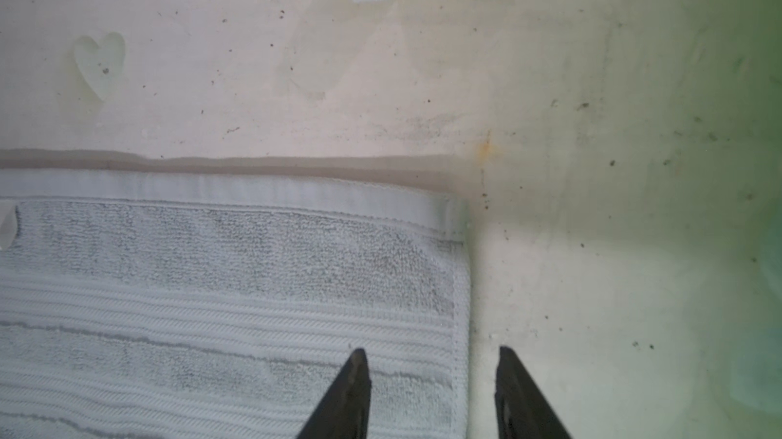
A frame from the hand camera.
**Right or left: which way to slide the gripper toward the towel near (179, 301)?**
left

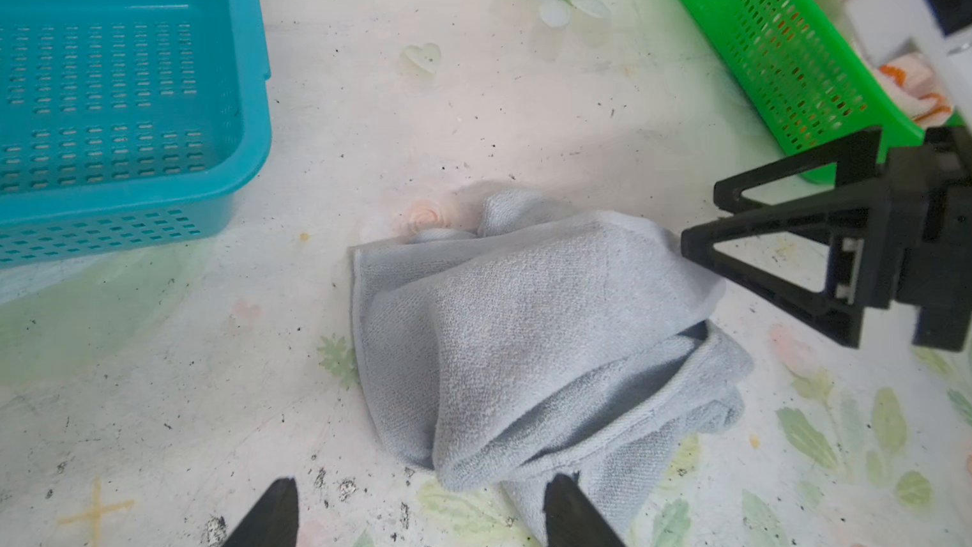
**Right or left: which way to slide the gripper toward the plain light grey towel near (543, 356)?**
right

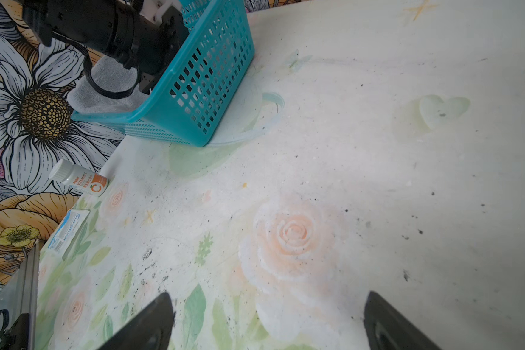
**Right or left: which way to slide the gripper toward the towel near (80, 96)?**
left

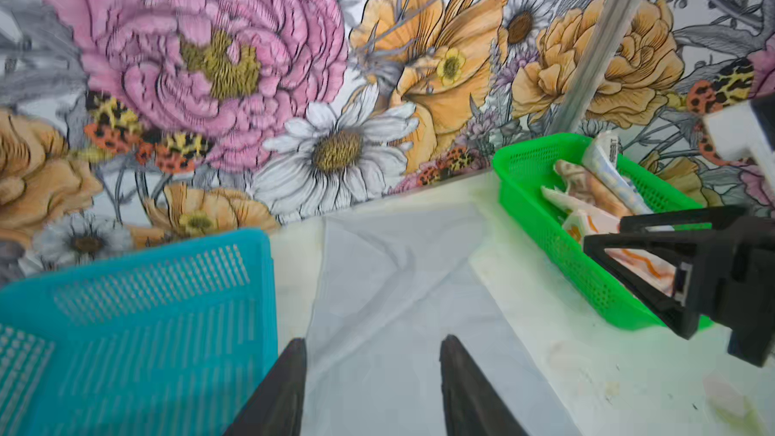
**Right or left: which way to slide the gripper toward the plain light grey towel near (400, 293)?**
right

